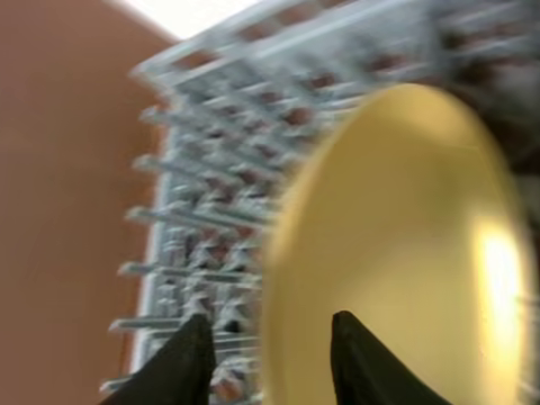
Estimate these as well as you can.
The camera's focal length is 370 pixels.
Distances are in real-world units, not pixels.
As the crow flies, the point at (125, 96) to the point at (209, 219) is 22 centimetres.
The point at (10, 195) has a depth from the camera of 38 centimetres.
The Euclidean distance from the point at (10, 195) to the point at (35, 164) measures 4 centimetres.
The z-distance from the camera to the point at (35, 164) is 39 centimetres.
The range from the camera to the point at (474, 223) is 20 centimetres.
